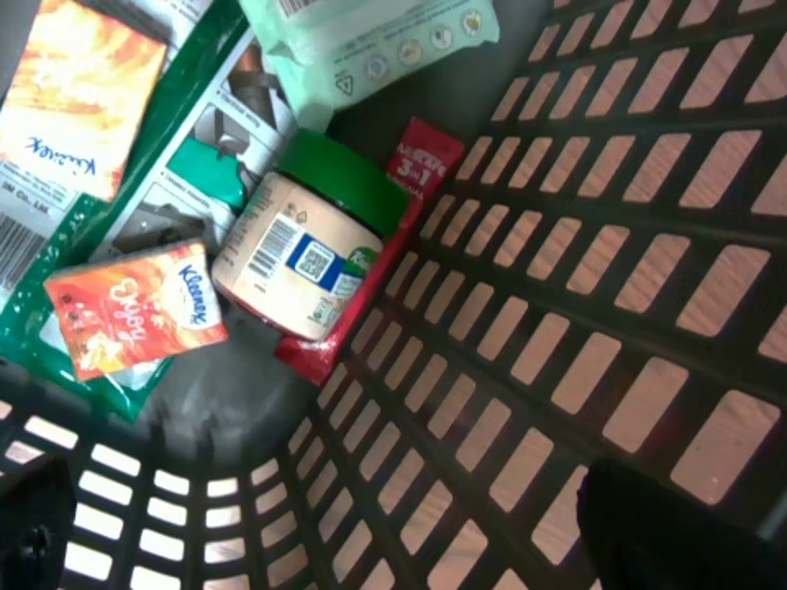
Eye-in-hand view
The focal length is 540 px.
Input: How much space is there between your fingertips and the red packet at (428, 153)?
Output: It measures 9.3 inches.
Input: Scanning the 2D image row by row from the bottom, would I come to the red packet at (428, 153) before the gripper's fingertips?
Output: No.
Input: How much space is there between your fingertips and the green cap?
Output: It measures 6.5 inches.
